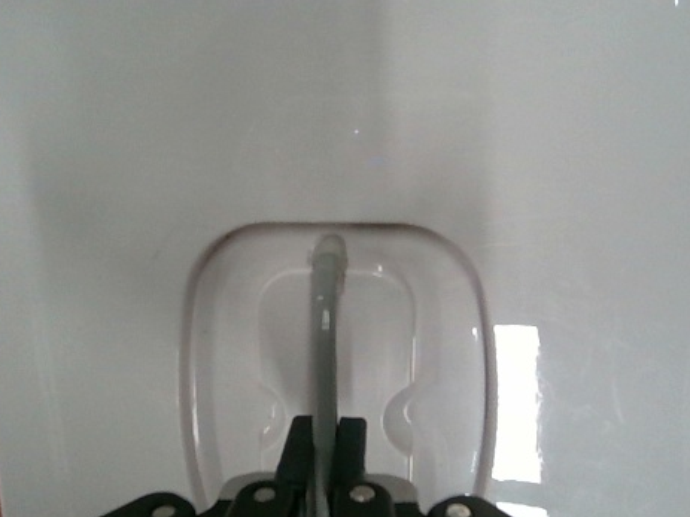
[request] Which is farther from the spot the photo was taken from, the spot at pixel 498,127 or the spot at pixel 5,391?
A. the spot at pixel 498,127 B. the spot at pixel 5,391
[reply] B. the spot at pixel 5,391
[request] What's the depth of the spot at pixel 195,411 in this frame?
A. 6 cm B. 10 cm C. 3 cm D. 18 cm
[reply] D. 18 cm
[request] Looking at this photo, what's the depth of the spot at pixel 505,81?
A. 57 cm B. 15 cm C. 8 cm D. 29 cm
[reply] B. 15 cm
